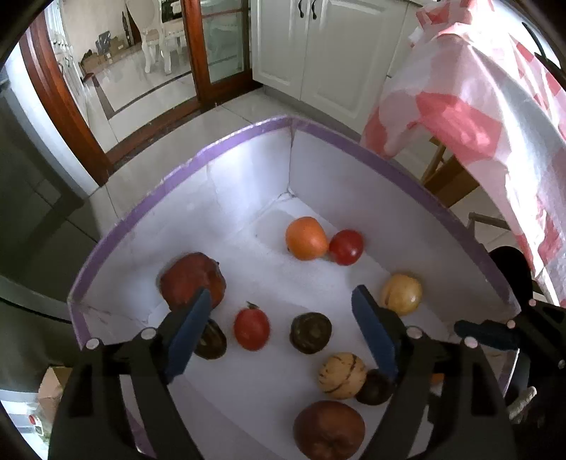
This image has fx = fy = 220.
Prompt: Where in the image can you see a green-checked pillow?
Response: No green-checked pillow in this image.

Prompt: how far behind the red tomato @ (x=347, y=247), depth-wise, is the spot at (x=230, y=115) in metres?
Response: 0.86

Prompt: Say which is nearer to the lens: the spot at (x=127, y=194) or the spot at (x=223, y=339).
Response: spot at (x=223, y=339)

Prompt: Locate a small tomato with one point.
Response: (x=252, y=328)

